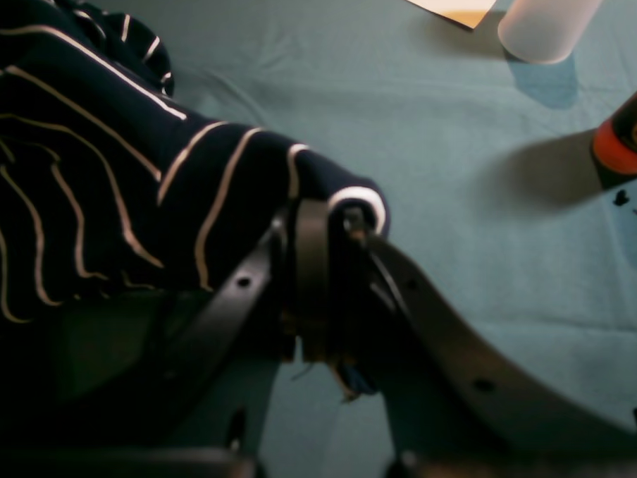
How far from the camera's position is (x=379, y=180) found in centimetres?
34.3

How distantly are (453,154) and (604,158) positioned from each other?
0.15 metres

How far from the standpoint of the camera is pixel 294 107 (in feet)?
1.21

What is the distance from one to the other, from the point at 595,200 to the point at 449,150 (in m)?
0.14

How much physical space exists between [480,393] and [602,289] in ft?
1.11

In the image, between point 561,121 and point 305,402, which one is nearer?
point 305,402

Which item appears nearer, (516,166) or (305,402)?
(305,402)

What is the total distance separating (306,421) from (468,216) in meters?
0.21

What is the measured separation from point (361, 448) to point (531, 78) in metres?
0.39

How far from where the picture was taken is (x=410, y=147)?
35.8 cm

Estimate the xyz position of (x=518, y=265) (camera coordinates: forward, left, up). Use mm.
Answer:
(321, -169, -22)

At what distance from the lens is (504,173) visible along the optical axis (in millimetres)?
354

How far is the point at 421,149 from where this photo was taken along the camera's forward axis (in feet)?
1.18

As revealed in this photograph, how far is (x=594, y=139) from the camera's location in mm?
368

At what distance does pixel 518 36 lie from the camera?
1.329 feet

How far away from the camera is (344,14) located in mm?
419

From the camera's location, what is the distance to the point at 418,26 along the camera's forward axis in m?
0.42

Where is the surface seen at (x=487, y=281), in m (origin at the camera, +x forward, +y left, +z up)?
(0.314, -0.139, -0.035)

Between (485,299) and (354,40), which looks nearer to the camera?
(485,299)

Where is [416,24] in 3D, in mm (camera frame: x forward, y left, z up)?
(419, -107, 235)

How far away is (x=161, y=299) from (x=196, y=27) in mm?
283
